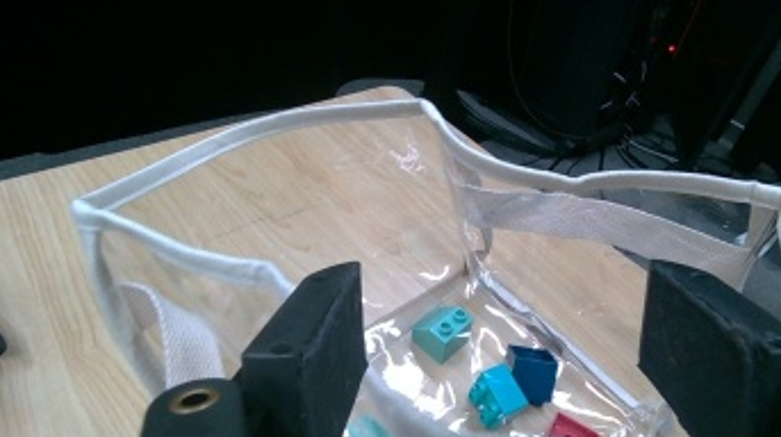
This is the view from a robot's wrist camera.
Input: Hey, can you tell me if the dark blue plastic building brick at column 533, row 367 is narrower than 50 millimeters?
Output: yes
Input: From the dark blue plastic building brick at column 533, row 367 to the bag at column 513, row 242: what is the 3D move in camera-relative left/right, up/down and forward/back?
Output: 1 millimeter to the left, then 90 millimeters up, then 126 millimeters forward
